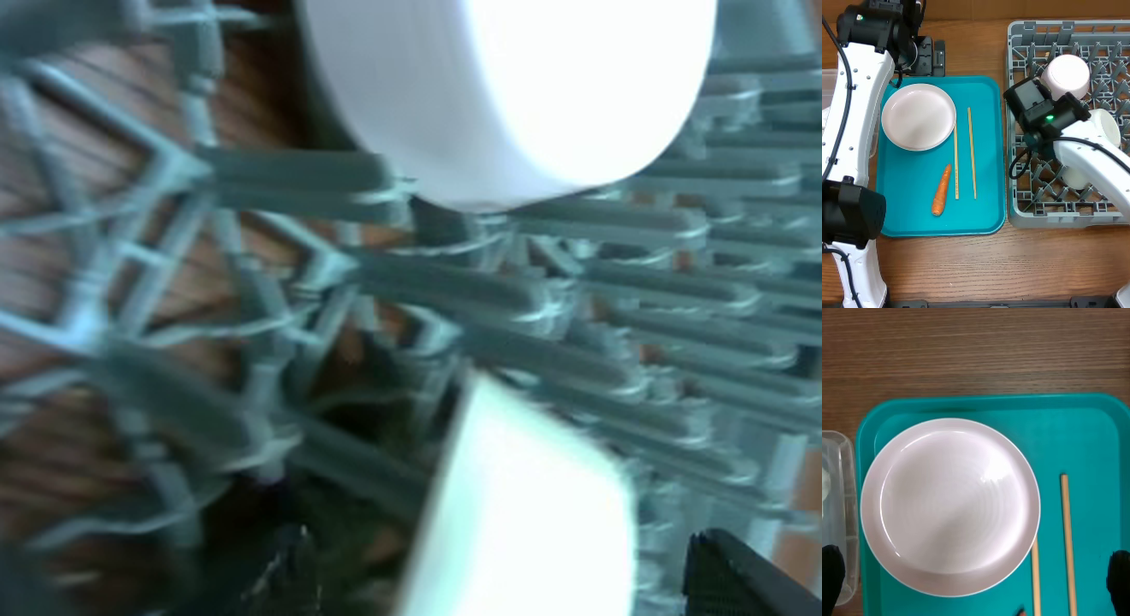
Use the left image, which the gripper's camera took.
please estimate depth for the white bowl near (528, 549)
Close to 131 millimeters.
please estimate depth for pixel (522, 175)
Close to 161 millimeters.
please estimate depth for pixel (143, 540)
Close to 191 millimeters.
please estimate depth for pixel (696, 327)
Close to 309 millimeters.
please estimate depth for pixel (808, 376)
Close to 391 millimeters.
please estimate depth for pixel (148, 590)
Close to 195 millimeters.
